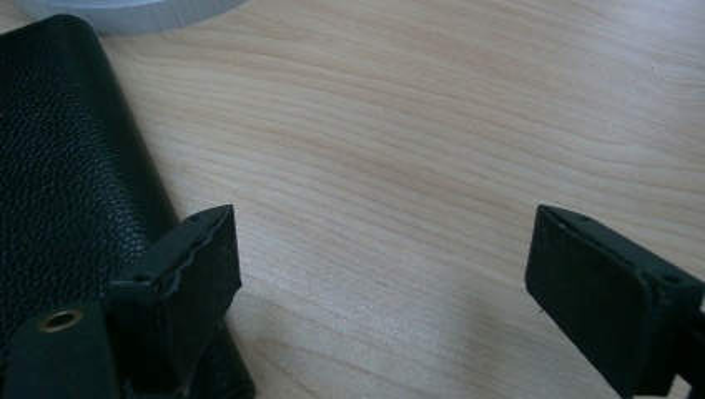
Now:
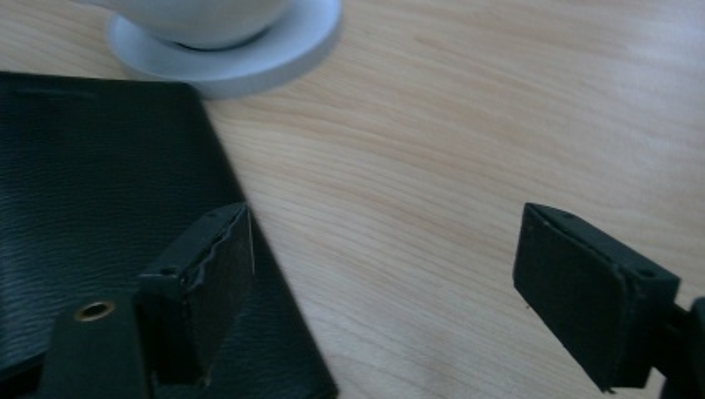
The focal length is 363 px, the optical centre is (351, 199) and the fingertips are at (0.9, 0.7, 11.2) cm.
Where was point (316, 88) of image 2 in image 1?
[256, 19]
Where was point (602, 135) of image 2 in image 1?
[599, 61]
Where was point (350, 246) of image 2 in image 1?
[289, 203]
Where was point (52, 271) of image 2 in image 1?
out of view
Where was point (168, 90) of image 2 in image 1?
[52, 28]
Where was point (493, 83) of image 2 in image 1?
[469, 7]
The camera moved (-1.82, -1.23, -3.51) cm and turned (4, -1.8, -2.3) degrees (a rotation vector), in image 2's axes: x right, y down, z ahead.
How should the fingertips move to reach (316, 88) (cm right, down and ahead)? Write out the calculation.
Same point in image 1: (256, 19)
Lens distortion: small
Without the rotation = (256, 19) rotated by (-4, 1.8, 2.3) degrees = (277, 47)
Shift in y = 47 − 88 = -41 px
Pixels from centre = 47 − 199 = -152 px
Depth = (focal length × move down − pixels from centre × move ahead) ÷ shift = (363 × (-1.23) − (-152) × (-3.51)) ÷ (-41) = (-446.49 − 533.52) ÷ (-41) = -980.01 ÷ (-41) = 23.9 cm
Right of the camera = (x − centre x) × depth ÷ focal length = (316 − 351) × 23.9 ÷ 363 = -2.3 cm
Down from the camera = (y − centre y) × depth ÷ focal length = (88 − 199) × 23.9 ÷ 363 = -7.3 cm
Offset = (right, down, depth) − fingertips = (-2.3, -7.3, 23.9) − (0.9, 0.7, 11.2) = (-3.2, -8.0, 12.7) cm
Between the fingers? no
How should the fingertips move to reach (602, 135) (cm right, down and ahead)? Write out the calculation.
Same point in image 1: (599, 61)
Lens distortion: small
Without the rotation = (599, 61) rotated by (-4, 1.8, 2.3) degrees = (615, 97)
Shift in y = 97 − 135 = -38 px
Pixels from centre = 97 − 199 = -102 px
Depth = (focal length × move down − pixels from centre × move ahead) ÷ shift = (363 × (-1.23) − (-102) × (-3.51)) ÷ (-38) = (-446.49 − 358.02) ÷ (-38) = -804.51 ÷ (-38) = 21.2 cm
Right of the camera ≈ 14.8 cm
Down from the camera ≈ -3.8 cm
Offset = (right, down, depth) − fingertips = (14.8, -3.8, 21.2) − (0.9, 0.7, 11.2) = (13.9, -4.5, 10.0) cm
Between the fingers? no
